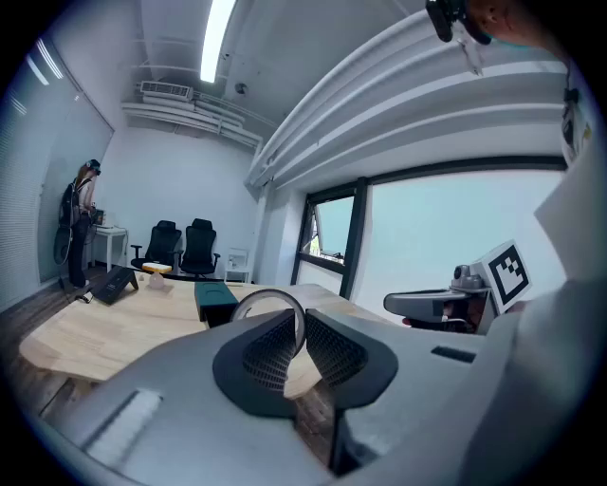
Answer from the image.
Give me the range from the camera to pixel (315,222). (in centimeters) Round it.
Approx. 215cm.

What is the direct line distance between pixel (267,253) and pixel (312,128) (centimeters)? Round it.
Approx. 192cm.

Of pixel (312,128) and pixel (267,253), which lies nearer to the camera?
Pixel (312,128).

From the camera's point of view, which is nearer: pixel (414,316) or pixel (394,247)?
Pixel (414,316).

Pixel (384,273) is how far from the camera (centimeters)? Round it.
Approx. 110cm.

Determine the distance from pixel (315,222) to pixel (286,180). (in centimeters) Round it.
Approx. 83cm.

